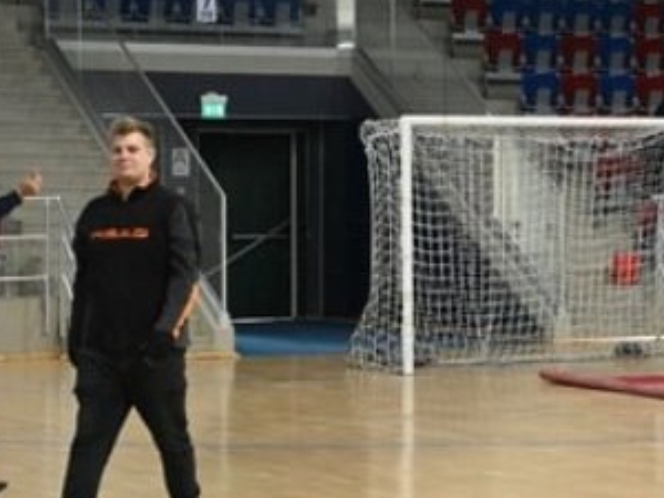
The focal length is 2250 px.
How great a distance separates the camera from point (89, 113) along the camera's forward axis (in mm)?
22435

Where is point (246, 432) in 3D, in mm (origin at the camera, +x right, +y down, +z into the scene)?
(-528, 1138, 13889)

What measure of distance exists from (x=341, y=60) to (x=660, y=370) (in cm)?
729

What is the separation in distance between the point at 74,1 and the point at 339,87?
3.25 meters

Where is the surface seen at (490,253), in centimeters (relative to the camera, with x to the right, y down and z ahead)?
(140, 4, 1992)

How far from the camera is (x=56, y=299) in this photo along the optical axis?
20.3 metres

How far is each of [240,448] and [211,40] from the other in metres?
11.4

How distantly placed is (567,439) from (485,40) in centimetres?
1378

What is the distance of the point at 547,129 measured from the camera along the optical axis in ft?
71.1

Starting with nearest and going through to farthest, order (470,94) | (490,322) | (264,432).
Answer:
(264,432) < (490,322) < (470,94)

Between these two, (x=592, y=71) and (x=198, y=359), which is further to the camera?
(x=592, y=71)

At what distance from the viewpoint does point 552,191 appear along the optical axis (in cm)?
2071

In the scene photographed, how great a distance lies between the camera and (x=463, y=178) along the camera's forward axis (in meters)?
20.3

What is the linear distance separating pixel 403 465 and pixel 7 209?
2583mm

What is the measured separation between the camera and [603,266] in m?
20.5

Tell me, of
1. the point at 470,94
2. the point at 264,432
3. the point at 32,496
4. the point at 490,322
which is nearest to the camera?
the point at 32,496

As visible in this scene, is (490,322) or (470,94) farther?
(470,94)

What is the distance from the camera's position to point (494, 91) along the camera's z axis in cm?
2605

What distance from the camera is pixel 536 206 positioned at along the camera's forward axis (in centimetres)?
2060

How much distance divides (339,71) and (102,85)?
315 centimetres

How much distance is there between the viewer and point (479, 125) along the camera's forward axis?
19.6 metres

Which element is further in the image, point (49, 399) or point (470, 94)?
point (470, 94)

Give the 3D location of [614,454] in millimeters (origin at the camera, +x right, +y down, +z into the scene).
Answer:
(1575, 1148, 12474)
